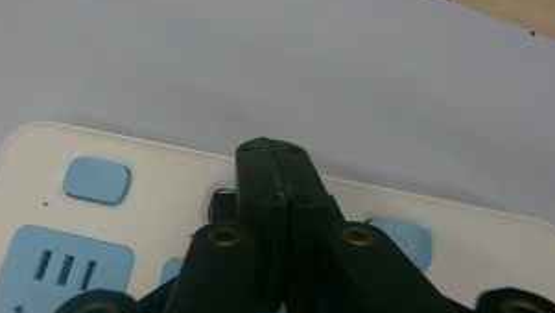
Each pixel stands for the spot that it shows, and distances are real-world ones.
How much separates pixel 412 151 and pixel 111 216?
0.358ft

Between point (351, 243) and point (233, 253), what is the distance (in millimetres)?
20

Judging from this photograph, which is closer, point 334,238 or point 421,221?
point 334,238

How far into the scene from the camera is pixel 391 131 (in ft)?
0.518

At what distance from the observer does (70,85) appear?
0.493 feet

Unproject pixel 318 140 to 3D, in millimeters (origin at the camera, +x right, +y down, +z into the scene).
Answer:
(15, -6, 153)

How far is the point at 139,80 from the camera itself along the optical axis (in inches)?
6.08

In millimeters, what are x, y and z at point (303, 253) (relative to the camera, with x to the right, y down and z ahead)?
(5, 18, 77)

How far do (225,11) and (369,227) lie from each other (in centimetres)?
12.7

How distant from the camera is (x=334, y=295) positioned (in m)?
0.069

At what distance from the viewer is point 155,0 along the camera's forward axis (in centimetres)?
16.9

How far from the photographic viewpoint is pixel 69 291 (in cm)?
9.7

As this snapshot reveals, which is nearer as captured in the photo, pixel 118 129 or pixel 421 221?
pixel 421 221

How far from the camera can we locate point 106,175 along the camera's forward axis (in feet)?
0.354

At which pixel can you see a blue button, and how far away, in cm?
(96,181), 10.7 cm

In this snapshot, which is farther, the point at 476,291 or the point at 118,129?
the point at 118,129

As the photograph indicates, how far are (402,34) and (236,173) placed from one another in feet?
0.392

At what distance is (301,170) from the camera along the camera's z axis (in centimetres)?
9.0
